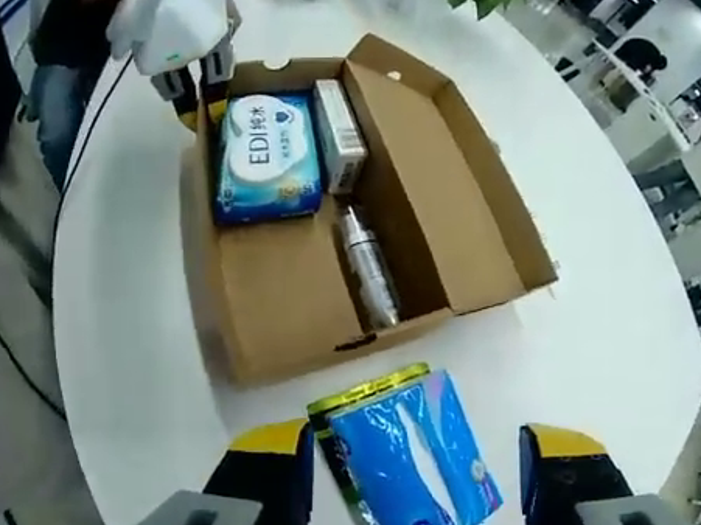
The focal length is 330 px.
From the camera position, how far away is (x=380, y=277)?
0.281m

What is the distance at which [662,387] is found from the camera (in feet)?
1.209

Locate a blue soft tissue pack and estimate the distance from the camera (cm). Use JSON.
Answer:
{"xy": [406, 468], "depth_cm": 19.1}

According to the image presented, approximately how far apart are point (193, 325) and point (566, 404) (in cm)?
41.7

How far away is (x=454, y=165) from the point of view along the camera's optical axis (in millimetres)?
337

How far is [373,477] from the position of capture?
0.189 metres

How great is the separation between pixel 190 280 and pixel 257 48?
381 millimetres

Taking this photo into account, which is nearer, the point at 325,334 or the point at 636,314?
the point at 325,334

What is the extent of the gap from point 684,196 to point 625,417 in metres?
2.371

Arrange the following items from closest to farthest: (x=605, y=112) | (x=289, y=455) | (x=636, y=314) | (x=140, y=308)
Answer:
1. (x=289, y=455)
2. (x=140, y=308)
3. (x=636, y=314)
4. (x=605, y=112)

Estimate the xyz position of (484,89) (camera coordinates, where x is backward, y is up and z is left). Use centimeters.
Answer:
(-54.2, 34.8, -24.7)

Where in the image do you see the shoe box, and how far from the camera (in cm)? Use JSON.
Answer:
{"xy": [361, 196], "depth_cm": 31.9}

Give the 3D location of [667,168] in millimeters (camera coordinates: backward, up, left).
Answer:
(-1500, 774, -2300)

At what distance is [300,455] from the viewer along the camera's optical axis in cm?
8.7

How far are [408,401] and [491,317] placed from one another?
0.557 ft

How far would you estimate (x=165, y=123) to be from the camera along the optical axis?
1.076 feet

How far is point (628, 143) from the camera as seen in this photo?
1.940m

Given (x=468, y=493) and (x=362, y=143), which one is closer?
(x=468, y=493)

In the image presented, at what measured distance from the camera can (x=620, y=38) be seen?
2742 mm
